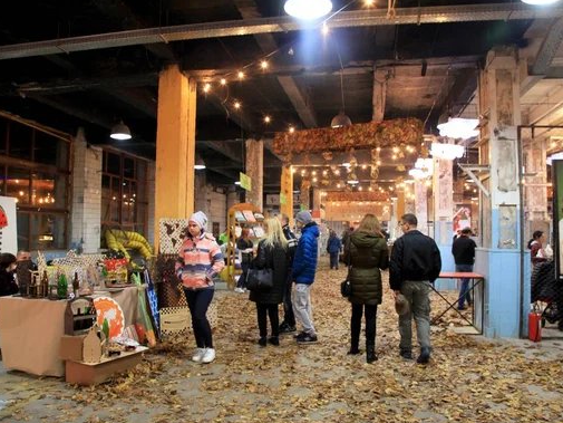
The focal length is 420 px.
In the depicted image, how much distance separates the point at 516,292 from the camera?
6459 millimetres

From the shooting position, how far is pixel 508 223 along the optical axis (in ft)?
21.8

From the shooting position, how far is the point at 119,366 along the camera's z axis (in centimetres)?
470

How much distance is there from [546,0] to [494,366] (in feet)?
13.7

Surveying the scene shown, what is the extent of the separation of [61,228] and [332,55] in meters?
9.52

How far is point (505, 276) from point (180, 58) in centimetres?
672

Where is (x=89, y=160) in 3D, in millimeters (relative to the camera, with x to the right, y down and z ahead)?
(-5825, -1560, 13068)

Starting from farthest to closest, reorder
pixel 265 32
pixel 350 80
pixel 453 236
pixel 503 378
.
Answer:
pixel 453 236 → pixel 350 80 → pixel 265 32 → pixel 503 378

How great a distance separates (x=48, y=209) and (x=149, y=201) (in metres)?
5.31

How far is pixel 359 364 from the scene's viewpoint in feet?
17.0

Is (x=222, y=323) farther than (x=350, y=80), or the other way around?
(x=350, y=80)

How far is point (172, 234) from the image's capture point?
7.08 metres

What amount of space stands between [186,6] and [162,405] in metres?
5.95

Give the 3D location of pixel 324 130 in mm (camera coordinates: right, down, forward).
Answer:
(1036, -1933, 10065)

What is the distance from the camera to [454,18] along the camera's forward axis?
5712mm

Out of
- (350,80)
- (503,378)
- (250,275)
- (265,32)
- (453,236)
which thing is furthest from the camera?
(453,236)

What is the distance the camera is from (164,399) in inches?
163

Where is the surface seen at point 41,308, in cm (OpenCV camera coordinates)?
(-261, 106, 470)

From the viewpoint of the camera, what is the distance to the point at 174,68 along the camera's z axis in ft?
25.8

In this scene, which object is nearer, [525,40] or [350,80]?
[525,40]

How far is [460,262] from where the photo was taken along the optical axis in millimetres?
9276

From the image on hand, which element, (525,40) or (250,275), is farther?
(525,40)

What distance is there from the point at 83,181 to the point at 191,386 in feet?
32.9
